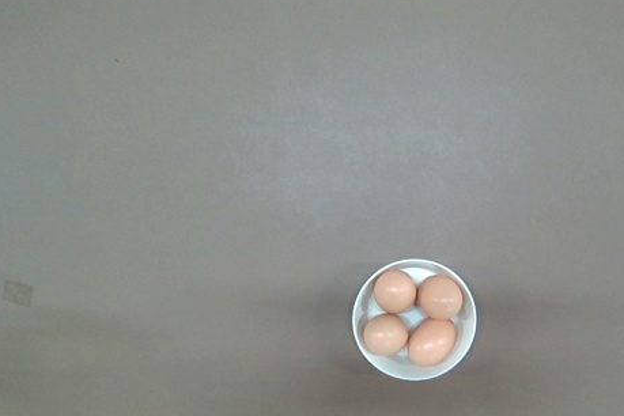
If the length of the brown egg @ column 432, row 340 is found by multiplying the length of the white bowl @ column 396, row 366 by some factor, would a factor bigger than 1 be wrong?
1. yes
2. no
1.
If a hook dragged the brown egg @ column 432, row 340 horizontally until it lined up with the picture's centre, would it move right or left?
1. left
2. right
1.
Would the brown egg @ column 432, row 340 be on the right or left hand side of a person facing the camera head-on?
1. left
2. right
1.
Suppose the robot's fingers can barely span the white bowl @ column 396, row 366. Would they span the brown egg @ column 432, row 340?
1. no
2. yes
2.
